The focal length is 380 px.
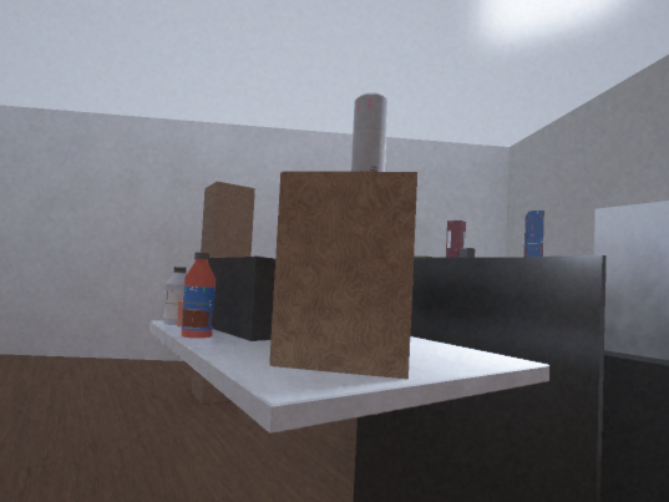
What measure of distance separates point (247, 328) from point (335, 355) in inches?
11.27

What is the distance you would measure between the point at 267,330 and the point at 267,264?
5.36 inches

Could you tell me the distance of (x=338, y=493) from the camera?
155.7cm

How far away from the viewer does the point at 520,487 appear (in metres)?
0.882

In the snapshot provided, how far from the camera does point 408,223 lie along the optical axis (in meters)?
0.535

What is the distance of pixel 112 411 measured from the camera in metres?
2.254

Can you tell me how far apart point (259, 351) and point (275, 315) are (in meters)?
0.131

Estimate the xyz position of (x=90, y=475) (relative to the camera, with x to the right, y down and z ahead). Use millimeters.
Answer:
(-1059, 974, 1530)

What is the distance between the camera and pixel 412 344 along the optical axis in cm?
83.1

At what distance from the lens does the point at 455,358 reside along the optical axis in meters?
0.699

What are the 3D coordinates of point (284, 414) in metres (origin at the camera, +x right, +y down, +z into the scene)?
(-0.052, 0.169, 0.379)

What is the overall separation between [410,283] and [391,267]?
34 millimetres

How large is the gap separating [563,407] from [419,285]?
0.481 m

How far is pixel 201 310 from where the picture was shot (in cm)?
73.8

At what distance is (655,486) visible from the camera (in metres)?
1.443

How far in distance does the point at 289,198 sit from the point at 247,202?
228.7cm

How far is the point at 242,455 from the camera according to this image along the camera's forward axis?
182.5cm

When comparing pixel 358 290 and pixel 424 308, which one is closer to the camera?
pixel 358 290

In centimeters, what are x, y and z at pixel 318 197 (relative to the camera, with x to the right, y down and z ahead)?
(-2.4, -7.7, 55.1)
